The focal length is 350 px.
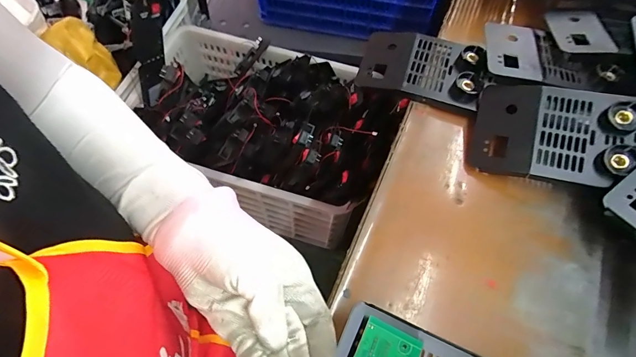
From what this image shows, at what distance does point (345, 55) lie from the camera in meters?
1.236

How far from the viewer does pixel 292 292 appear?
0.248 m

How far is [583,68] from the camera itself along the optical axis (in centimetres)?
37.1

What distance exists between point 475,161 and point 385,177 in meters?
0.096

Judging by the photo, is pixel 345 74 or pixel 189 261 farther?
pixel 345 74

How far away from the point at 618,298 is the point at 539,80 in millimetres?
215

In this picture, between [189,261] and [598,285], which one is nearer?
[189,261]

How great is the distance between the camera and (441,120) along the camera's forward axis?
0.394 metres

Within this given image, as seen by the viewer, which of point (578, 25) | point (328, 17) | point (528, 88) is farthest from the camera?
point (328, 17)

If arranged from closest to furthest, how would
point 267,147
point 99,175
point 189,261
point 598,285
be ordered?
point 189,261 → point 99,175 → point 598,285 → point 267,147

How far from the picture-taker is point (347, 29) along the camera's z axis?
4.039 ft

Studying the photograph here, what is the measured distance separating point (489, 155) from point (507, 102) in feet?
0.195

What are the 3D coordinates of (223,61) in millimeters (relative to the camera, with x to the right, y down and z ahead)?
(-301, -376, 1122)

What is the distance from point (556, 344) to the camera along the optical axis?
0.962 feet

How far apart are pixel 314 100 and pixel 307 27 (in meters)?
0.529

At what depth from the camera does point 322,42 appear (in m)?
1.282

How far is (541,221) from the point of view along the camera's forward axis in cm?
33.9

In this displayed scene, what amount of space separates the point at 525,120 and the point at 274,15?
3.638 feet

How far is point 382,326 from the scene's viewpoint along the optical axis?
0.253 meters

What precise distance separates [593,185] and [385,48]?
10.32 inches

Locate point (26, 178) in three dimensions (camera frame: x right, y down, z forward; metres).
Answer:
(-0.152, 0.000, 0.183)

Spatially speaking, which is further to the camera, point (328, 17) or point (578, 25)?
point (328, 17)

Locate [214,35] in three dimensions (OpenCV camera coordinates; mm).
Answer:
(-301, -418, 1025)
